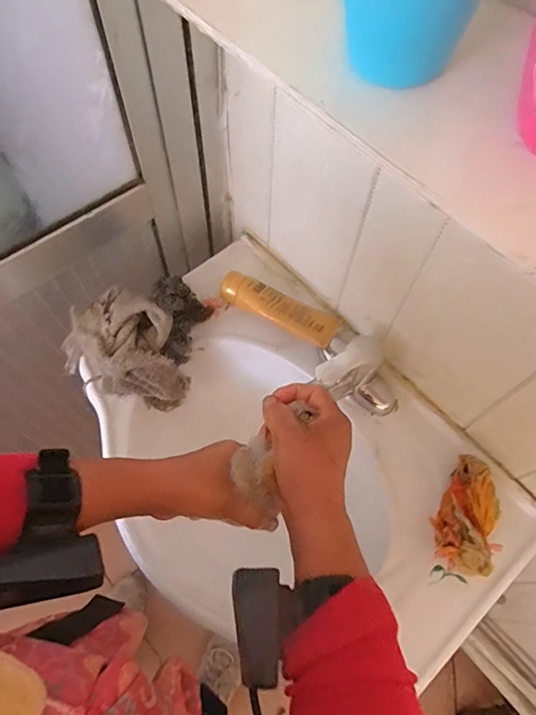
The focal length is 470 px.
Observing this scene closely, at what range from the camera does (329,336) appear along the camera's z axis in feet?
2.236

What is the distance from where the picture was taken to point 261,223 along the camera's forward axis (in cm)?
71.4

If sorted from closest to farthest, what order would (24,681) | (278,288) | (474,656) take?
(24,681) < (278,288) < (474,656)

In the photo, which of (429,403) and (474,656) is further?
(474,656)

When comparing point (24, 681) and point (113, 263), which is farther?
point (113, 263)

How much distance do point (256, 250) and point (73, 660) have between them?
0.608m

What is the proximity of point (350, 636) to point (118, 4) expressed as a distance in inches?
22.34

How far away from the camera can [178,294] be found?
0.647m

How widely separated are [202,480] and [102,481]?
0.079 meters

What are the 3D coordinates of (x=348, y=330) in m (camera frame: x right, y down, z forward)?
(0.118, -0.039, 0.698)

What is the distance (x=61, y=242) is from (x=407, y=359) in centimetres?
48.6

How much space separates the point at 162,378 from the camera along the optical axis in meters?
0.647

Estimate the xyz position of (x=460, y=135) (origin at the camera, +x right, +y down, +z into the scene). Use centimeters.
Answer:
(11.7, -13.5, 28.8)

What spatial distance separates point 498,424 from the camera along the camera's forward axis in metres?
0.560

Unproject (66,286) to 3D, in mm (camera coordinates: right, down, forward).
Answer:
(-288, -101, 675)

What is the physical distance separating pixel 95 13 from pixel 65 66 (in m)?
0.056

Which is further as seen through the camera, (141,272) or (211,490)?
(141,272)

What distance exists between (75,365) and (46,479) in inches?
14.49

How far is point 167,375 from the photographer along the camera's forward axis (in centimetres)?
64.8

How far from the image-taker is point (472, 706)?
1.157 meters

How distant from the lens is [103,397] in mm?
652

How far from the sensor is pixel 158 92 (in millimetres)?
548

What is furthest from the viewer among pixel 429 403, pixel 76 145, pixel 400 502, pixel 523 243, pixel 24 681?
pixel 429 403
